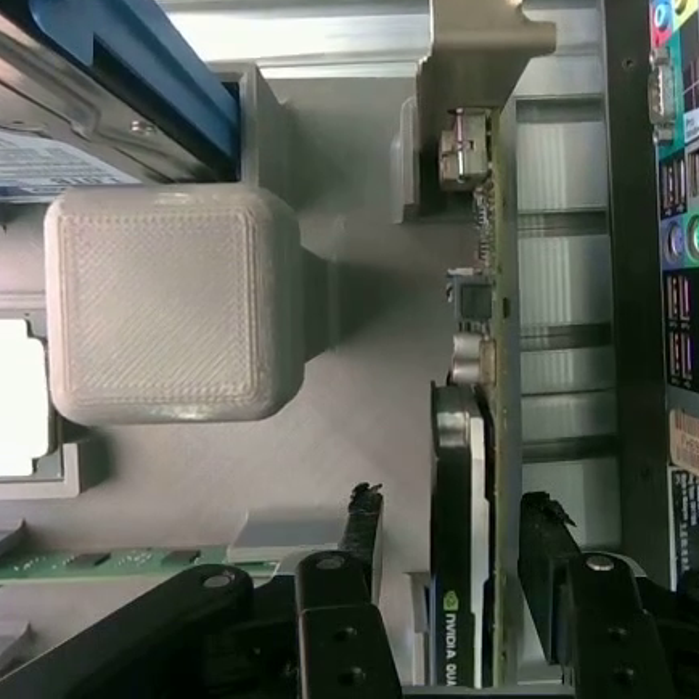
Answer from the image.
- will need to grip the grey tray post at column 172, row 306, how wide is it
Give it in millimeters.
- My estimate is 29 mm.
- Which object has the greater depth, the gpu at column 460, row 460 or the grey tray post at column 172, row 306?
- Looks like the gpu.
